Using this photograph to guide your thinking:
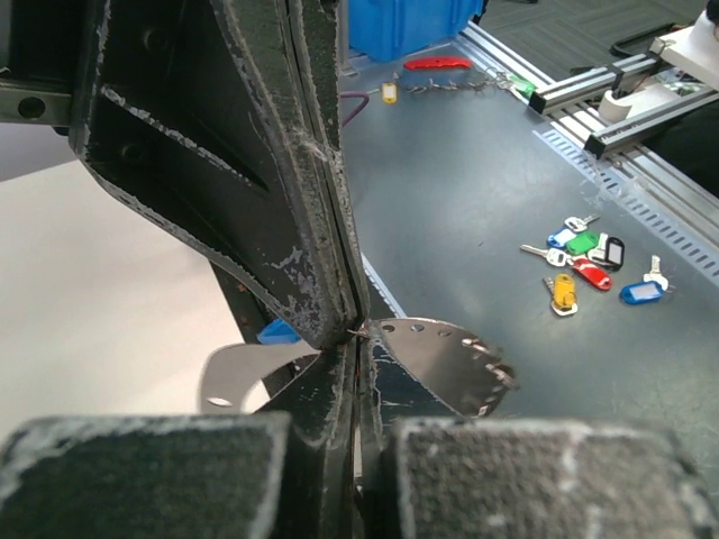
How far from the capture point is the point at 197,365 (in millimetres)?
491

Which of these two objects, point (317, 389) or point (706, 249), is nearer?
point (317, 389)

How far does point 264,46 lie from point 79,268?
22.09 inches

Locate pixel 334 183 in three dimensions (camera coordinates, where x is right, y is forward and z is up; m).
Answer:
(-0.006, 0.108, 0.019)

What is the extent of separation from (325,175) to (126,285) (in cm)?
51.5

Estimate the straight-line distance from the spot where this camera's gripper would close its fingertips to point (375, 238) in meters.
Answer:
0.440

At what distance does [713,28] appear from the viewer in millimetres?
702

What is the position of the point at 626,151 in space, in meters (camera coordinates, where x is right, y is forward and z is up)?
(0.382, 0.685, 0.170)

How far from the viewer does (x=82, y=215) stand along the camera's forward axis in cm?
61.6

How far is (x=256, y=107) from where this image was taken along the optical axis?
0.099 meters

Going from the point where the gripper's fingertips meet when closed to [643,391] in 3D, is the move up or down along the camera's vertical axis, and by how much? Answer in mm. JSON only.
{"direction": "down", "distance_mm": 100}

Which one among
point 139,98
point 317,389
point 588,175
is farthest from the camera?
point 588,175

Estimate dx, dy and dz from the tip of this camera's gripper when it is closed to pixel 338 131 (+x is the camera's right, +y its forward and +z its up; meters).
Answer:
(-0.004, -0.037, 0.050)

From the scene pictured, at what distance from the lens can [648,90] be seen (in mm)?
773

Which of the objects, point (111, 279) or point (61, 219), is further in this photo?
point (61, 219)

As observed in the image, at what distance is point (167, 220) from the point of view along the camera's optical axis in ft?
0.403

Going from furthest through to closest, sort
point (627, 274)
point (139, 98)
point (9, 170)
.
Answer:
point (9, 170) > point (627, 274) > point (139, 98)

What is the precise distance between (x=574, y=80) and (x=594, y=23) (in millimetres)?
2500

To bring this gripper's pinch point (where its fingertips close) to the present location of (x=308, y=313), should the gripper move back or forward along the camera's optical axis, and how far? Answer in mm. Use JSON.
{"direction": "back", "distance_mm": 38}

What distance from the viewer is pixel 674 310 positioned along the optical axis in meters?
0.522

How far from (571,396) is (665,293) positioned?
18.4 centimetres

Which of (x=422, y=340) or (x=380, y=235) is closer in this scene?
(x=422, y=340)

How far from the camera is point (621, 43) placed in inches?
102.72

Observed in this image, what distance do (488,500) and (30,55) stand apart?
13.9 centimetres

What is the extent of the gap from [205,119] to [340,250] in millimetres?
47

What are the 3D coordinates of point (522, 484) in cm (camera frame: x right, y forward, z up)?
(1.1, 3.2, -1.4)

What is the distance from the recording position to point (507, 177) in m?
0.653
